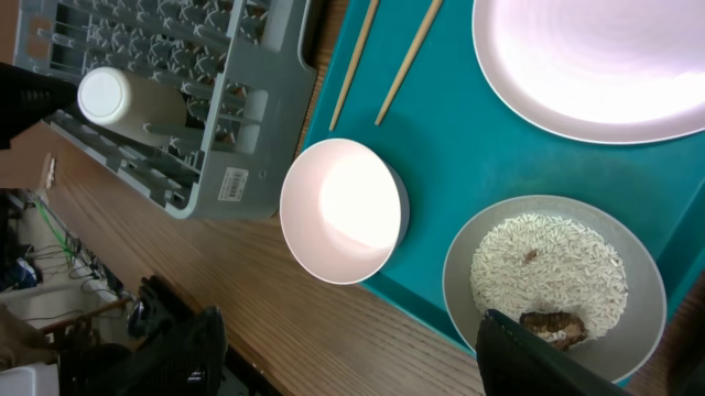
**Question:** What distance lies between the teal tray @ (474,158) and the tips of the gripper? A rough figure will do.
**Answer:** ~22 cm

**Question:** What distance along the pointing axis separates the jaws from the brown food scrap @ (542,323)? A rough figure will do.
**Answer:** ~10 cm

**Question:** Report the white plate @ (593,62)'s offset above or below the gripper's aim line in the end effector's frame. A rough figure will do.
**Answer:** 5 cm up

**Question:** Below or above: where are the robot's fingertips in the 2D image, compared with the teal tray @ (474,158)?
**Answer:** below

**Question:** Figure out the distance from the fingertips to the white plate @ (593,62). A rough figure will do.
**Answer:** ~25 cm

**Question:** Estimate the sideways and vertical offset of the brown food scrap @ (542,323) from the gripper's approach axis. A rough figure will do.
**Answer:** 13 cm to the right, 10 cm down

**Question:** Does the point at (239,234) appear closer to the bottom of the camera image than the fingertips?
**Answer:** no

